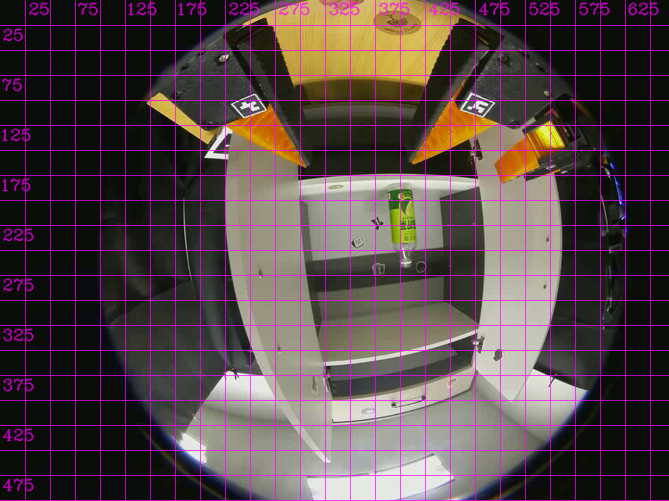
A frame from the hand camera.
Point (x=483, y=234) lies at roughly 48 cm from the camera.
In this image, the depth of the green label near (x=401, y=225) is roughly 51 cm.
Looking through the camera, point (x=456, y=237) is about 63 cm away.
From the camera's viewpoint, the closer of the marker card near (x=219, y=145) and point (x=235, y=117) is point (x=235, y=117).
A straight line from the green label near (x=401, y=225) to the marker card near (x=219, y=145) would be 56 cm long.
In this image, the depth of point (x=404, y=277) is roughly 76 cm.
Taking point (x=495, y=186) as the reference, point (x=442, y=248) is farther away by 36 cm.
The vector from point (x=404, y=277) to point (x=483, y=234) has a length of 36 cm.
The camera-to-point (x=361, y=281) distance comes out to 75 cm.
